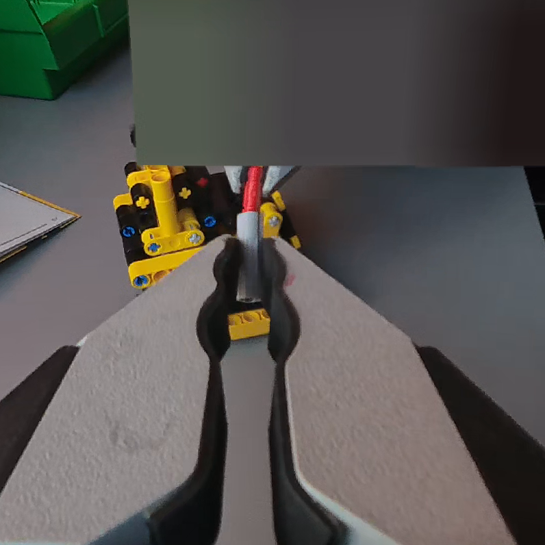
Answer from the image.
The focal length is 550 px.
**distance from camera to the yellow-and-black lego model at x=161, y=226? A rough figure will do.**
About 0.21 meters.

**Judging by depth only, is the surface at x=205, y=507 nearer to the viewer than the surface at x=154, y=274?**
Yes.

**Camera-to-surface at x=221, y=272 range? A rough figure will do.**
I'd estimate 0.12 meters.

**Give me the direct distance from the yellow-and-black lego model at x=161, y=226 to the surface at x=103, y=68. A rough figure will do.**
Estimated: 0.28 meters.

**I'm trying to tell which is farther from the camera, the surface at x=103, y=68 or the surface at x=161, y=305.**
Probably the surface at x=103, y=68.

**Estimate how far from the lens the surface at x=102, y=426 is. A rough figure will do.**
Estimated at 0.08 meters.

